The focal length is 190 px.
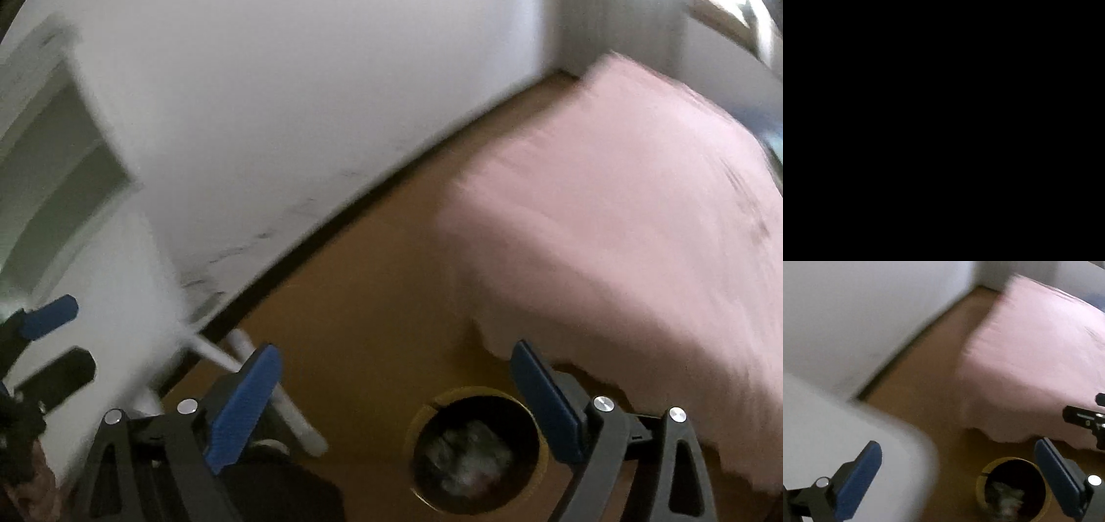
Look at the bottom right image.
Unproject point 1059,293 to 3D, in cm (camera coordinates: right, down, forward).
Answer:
(121.3, -105.3, 155.1)

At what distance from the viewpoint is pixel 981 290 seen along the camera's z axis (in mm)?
2460

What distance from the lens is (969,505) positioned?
0.677 meters

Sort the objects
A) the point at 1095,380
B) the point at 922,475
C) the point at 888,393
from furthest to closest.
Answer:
the point at 888,393, the point at 1095,380, the point at 922,475

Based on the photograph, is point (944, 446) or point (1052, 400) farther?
point (944, 446)

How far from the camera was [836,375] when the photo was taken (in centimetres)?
76.2

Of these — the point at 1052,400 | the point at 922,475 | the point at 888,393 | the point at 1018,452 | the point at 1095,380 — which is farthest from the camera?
the point at 888,393

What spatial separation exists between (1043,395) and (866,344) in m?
0.834

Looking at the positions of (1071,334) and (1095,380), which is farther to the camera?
(1071,334)

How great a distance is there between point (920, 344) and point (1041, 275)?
1.994 meters

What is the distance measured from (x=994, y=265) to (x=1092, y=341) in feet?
6.073

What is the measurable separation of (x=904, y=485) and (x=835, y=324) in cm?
73.9

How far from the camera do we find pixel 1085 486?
5.7 centimetres

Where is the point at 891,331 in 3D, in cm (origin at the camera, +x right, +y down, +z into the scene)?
(-31.6, -35.7, 105.7)

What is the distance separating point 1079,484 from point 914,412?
3.135 feet

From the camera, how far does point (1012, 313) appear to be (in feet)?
3.096

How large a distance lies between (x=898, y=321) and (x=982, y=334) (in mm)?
601

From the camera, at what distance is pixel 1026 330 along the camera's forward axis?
0.824 meters

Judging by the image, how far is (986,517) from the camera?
0.637 meters

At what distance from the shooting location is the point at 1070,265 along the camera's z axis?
5.505 ft

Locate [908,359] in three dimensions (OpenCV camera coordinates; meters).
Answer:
(-0.240, -0.217, 1.268)

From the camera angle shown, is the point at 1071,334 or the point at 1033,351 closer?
the point at 1033,351

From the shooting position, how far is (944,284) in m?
1.452
